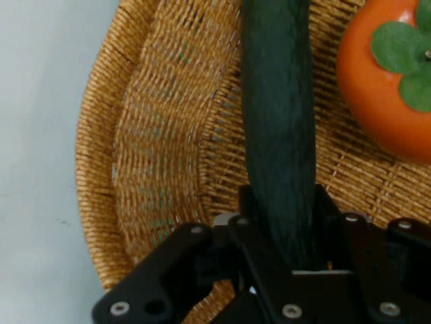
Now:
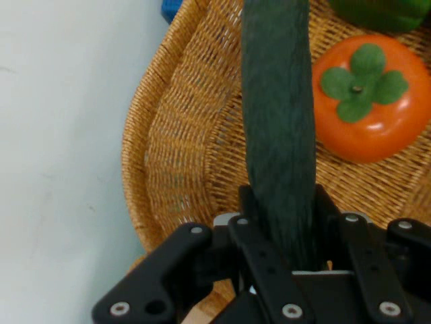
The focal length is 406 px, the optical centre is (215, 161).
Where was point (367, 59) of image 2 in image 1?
out of view
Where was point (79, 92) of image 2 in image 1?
[27, 81]
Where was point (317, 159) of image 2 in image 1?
[357, 157]
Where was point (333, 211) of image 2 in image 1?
on the gripper
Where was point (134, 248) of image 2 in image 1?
hidden
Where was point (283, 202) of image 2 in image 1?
moved
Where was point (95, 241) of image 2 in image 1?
[75, 260]
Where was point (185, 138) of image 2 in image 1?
[169, 138]
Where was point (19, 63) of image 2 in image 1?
out of view
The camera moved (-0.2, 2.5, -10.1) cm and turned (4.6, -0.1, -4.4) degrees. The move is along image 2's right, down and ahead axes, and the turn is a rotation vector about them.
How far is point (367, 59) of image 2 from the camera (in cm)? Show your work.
Same point in image 1: out of view, so can't triangulate
Depth ≈ 27.4 cm
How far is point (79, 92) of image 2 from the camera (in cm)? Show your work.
Same point in image 1: (27, 81)
Lens distortion: small
Corrected for the turn = (27, 81) rotated by (-4.6, 0.1, 4.4) degrees = (36, 101)
Parallax in x = 36 - 79 = -43 px
Pixels from centre = 36 - 215 = -179 px
Depth = (focal length * move right - pixels from centre * move ahead) / parallax = (406 * (-0.2) - (-179) * (-10.1)) / (-43) = (-81.2 - 1807.9) / (-43) = -1889.1 / (-43) = 43.9 cm
